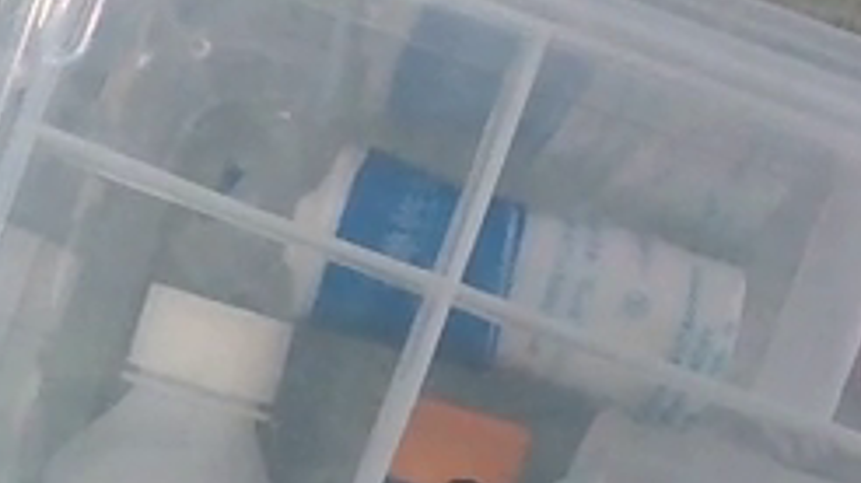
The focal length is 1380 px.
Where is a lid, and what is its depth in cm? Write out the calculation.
Position in the image: (197, 341)
Edges: (137, 323), (281, 367)
Span in pixels = sqrt((281 - 137)**2 + (367 - 323)**2) = 151 px
True span ~ 1.8 cm
Depth = focal length * true span / span in pixels = 1380 * 1.8 / 151 = 16.5 cm
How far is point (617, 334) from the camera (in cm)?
16.2
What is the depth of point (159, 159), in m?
0.16
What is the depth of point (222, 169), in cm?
16.0
